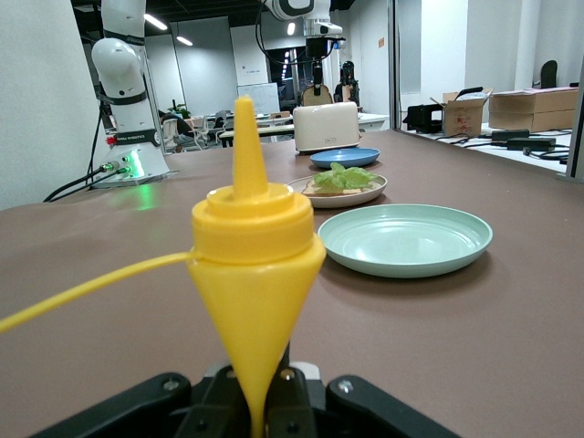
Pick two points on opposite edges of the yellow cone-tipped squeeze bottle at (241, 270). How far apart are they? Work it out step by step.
True size ≈ 3.8 cm
Edge pixels: (197, 288), (319, 241)
Size in pixels = √((319 − 197)² + (288 − 241)²) = 131 px
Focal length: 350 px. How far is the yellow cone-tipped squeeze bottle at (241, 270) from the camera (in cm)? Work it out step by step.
Distance from the camera = focal length × true size / size in pixels = 350 × 3.8 / 131 = 10.2 cm
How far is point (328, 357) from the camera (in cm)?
26.2
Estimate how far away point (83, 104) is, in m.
1.421
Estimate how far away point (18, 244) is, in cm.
59.3
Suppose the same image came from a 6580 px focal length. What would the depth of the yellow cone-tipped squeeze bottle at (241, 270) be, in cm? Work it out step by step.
Distance from the camera = focal length × true size / size in pixels = 6580 × 3.8 / 131 = 190.9 cm
